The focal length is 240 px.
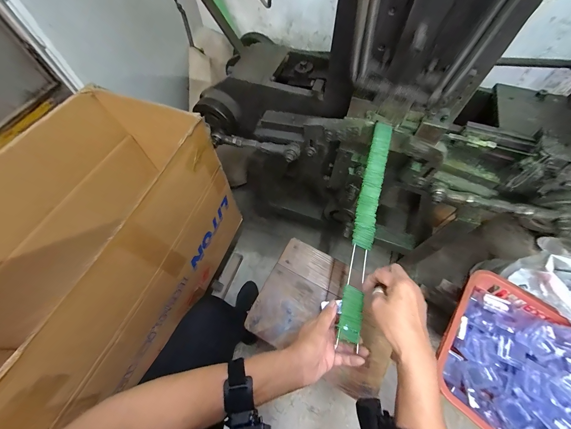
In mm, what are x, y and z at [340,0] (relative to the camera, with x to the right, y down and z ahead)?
(95, -366, 412)

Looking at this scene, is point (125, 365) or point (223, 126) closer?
point (125, 365)

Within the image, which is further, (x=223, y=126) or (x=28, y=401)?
(x=223, y=126)

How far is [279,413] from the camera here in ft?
2.78

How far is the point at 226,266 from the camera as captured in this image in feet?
3.40

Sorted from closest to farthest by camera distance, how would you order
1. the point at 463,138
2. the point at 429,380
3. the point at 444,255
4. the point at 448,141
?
the point at 429,380
the point at 463,138
the point at 448,141
the point at 444,255

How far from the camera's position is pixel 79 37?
0.69m

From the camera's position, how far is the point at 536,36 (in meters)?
0.81

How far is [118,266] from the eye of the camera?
39.1cm

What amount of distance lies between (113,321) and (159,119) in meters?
0.56

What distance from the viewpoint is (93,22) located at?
2.296 feet

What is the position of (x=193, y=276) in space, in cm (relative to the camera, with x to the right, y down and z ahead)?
(-24.8, 16.6, 64.7)

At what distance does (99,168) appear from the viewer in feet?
2.11

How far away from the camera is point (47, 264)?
581 millimetres

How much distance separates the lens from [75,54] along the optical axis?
708 millimetres

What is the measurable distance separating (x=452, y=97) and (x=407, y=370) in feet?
1.56

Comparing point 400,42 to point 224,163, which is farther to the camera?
point 224,163

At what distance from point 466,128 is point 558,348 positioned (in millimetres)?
697

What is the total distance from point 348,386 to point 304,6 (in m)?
1.25

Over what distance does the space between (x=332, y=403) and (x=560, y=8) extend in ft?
4.90

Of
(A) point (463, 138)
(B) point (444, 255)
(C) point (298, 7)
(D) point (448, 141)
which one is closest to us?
(A) point (463, 138)

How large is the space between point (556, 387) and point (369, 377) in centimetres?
51.6

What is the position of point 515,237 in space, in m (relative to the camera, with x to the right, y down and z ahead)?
(1.225, 0.123, 1.278)
